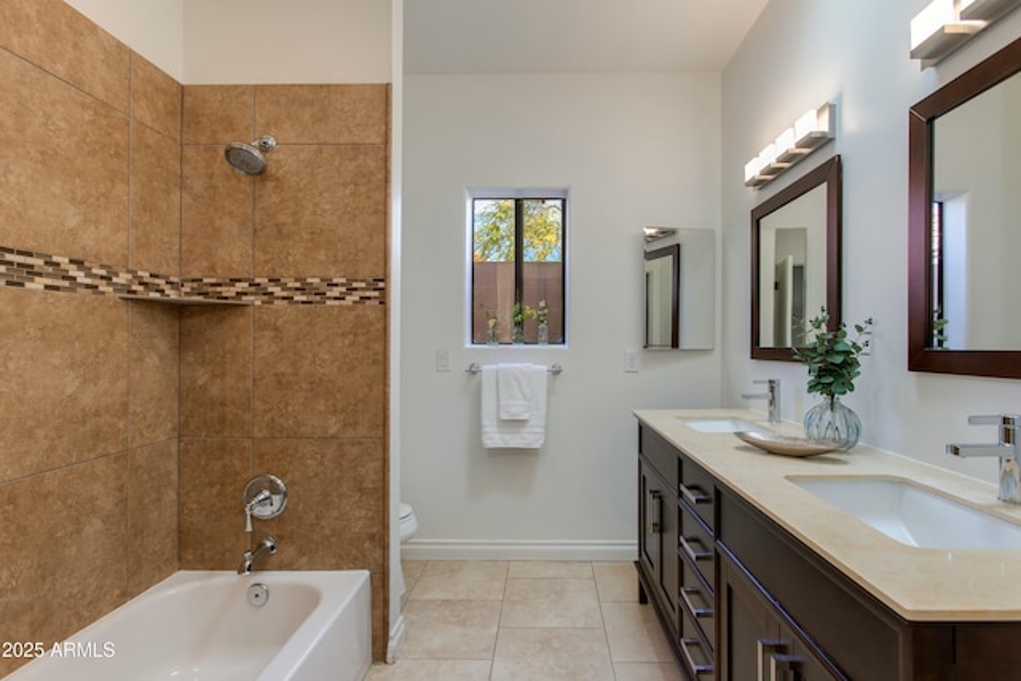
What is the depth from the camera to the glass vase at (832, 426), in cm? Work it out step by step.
Opposite edges: (803, 423), (861, 423)
True size across the view ≈ 16.8 cm
Size in the image = 861 − 803 = 58 px
Focal length ≈ 480 px
Distance = focal length × true size ÷ size in the image = 480 × 16.8 ÷ 58 = 139.0 cm
